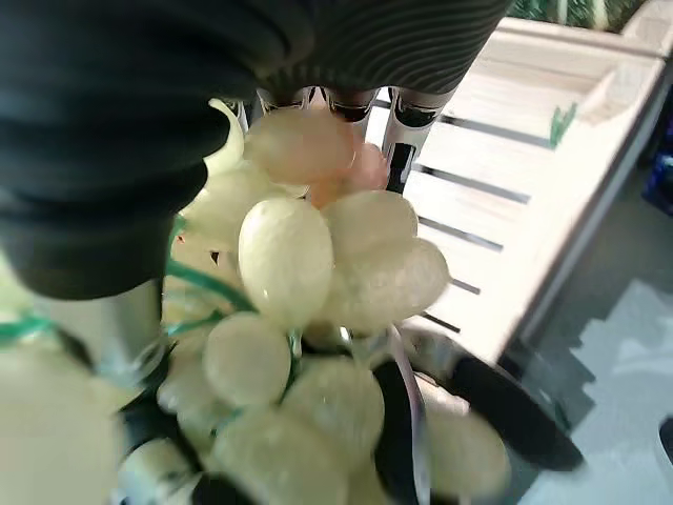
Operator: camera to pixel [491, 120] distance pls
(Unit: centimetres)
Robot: Pixel [491, 120] sits about 43.7 cm away.
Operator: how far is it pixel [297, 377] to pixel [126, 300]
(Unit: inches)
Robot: It's about 1.6 in.
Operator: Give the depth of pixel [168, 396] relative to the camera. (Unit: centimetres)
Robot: 7.6 cm from the camera.
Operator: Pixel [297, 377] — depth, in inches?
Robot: It's roughly 3.1 in from the lens.
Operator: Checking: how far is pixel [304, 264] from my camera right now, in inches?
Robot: Pixel [304, 264] sits about 2.9 in away.
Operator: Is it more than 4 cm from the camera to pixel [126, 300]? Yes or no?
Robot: yes
